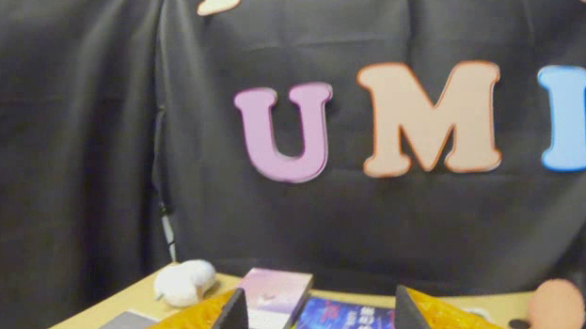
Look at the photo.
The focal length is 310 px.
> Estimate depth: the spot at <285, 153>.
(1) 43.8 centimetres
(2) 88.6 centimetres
2
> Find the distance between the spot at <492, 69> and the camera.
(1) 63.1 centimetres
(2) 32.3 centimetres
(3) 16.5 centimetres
1
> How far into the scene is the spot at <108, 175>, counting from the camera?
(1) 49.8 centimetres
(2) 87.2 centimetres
2
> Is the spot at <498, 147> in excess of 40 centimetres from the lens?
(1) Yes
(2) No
1
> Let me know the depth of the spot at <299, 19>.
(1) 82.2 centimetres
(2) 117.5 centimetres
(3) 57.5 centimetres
1
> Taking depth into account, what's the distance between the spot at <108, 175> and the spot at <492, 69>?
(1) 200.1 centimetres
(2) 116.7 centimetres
2
